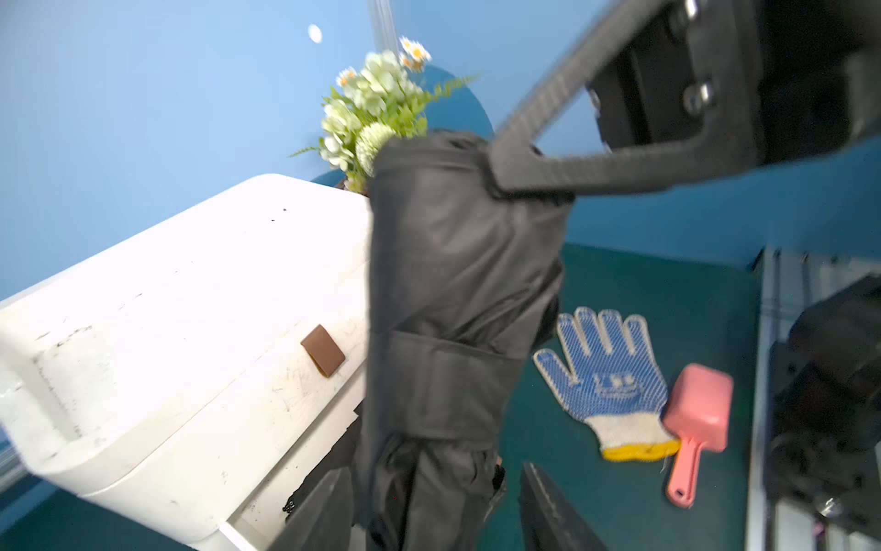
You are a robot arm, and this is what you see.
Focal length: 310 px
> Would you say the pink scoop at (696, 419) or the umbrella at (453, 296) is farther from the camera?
pink scoop
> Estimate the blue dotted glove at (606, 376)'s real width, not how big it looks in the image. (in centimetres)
12.6
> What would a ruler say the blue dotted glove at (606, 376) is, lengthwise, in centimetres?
20.1
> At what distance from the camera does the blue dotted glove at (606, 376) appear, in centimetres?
37.6
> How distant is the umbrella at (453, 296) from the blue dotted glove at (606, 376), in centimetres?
35.9
